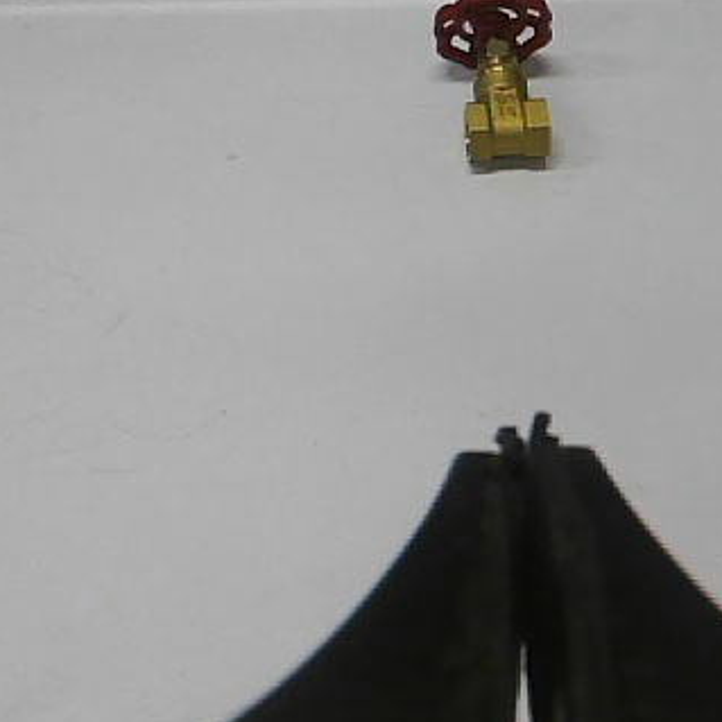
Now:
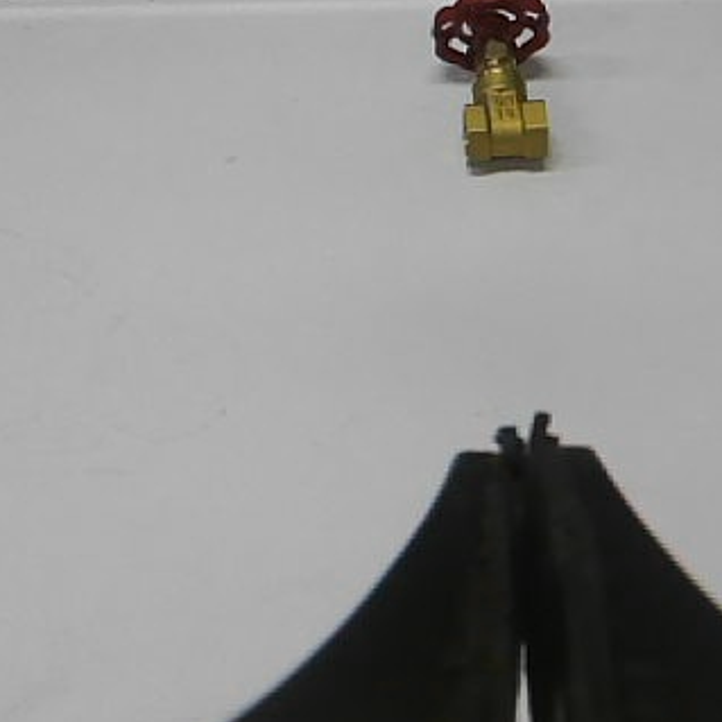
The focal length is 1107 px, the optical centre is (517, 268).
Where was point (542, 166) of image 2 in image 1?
[544, 165]
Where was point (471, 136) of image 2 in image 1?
[473, 135]
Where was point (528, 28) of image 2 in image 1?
[530, 26]
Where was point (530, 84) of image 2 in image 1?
[532, 83]
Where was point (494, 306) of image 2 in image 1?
[495, 305]
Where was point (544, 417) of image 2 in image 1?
[544, 417]
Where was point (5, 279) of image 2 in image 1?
[5, 277]
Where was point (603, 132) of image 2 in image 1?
[604, 131]
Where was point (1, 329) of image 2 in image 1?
[0, 327]
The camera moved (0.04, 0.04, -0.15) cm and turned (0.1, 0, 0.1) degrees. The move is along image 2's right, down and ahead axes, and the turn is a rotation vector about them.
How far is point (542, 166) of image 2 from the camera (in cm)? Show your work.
Match in image 1: (544, 165)
Lens distortion: small
Corrected for the turn = (544, 165) rotated by (-0.1, 0, -0.1) degrees = (544, 167)
Shift in x = 544 - 542 = 2 px, too small to triangulate
Depth ≈ 46.8 cm
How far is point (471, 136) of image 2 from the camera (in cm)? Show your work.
Match in image 1: (473, 135)
Lens distortion: small
Corrected for the turn = (473, 135) rotated by (-0.1, 0, -0.1) degrees = (473, 137)
Shift in x = 473 - 471 = 2 px, too small to triangulate
Depth ≈ 45.1 cm
